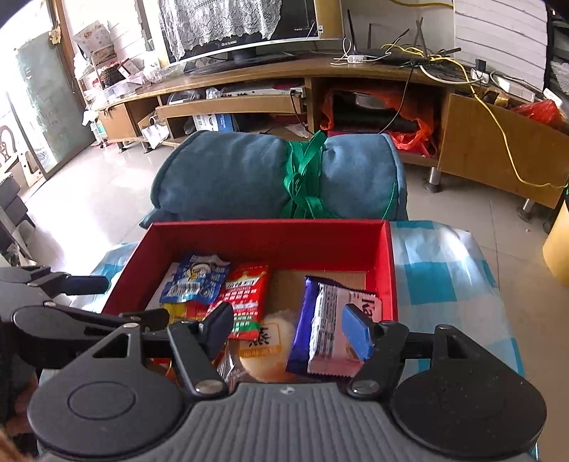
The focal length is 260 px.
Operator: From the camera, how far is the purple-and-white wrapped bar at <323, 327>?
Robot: 0.199 meters
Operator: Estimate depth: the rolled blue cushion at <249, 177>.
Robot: 0.343 meters
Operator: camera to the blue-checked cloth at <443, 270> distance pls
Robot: 0.268 meters
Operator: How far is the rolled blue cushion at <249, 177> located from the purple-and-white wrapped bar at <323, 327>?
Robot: 0.225 meters
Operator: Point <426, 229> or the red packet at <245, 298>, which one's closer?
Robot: The red packet at <245, 298>
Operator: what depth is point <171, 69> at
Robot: 1.066 meters
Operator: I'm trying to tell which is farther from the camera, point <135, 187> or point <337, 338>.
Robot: Point <135, 187>
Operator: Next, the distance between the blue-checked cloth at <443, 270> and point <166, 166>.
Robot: 0.387 meters
